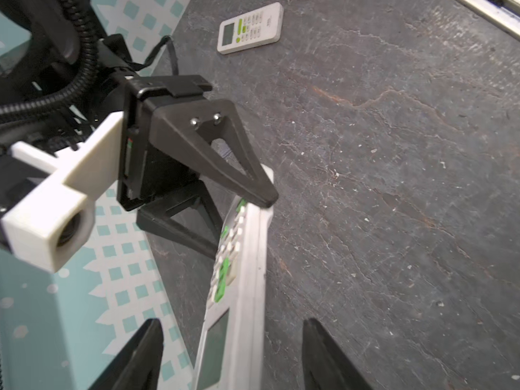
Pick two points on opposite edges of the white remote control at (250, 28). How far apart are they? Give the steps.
Actual size ≈ 6.8 cm
Edges: (245, 13), (256, 46)
Size in the image = √((256 − 245)² + (46 − 13)²) = 35 px
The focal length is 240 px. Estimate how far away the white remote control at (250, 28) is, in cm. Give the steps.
Depth = focal length × actual size / size in the image = 240 × 6.8 / 35 = 46.6 cm
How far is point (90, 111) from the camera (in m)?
0.19
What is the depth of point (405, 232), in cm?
30.6
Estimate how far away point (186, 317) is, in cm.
56.4
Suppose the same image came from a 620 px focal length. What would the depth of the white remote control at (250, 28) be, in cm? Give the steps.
Depth = focal length × actual size / size in the image = 620 × 6.8 / 35 = 120.5 cm
